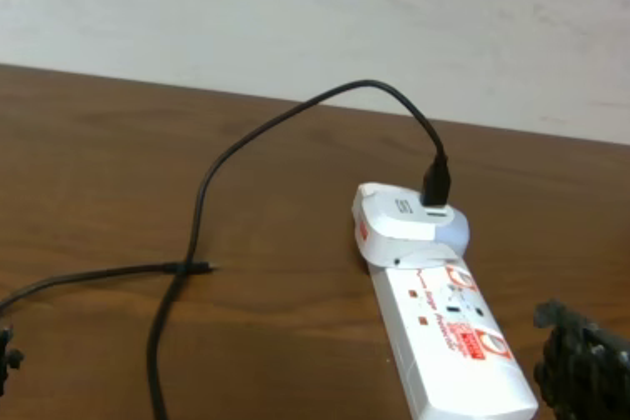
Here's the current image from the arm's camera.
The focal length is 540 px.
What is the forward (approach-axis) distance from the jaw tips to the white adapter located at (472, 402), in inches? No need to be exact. 5in
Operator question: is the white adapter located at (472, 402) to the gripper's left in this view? no
